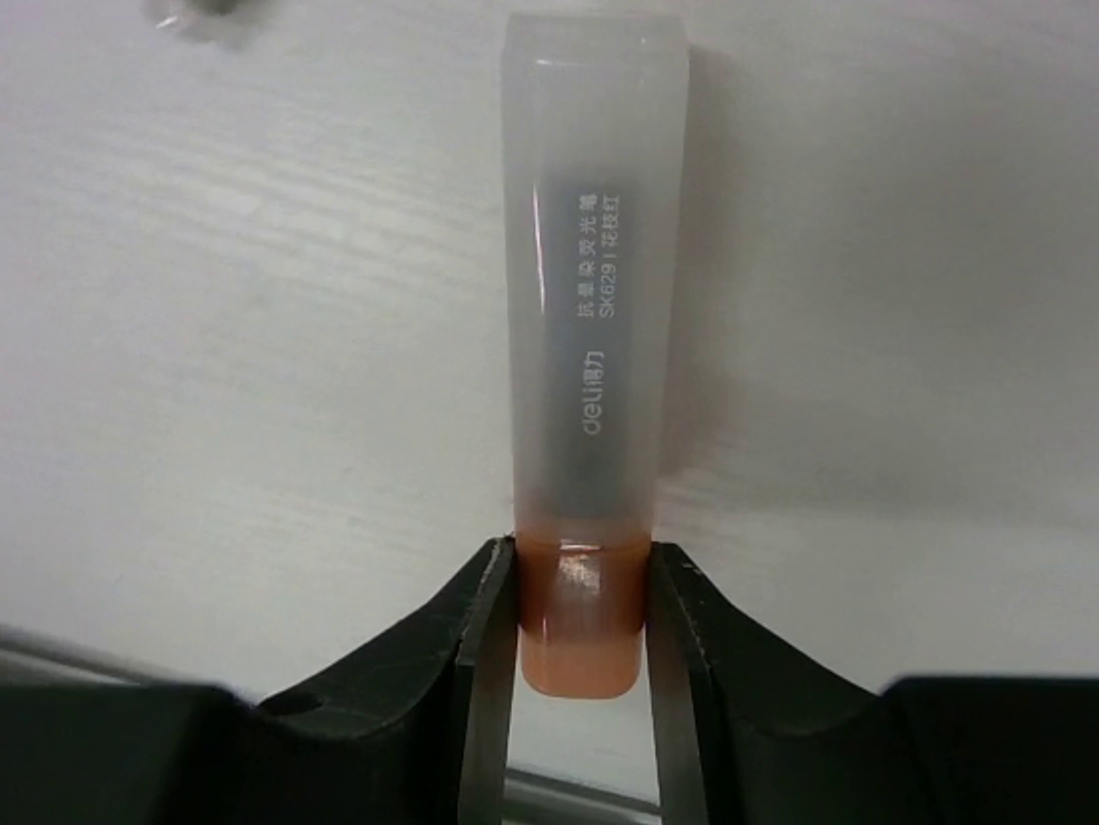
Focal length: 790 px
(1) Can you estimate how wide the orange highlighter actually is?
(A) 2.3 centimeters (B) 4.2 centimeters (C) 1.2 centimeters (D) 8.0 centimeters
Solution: A
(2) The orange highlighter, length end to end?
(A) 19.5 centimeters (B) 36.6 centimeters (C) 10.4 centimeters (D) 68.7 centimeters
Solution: C
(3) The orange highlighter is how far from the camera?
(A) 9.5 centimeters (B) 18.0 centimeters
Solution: A
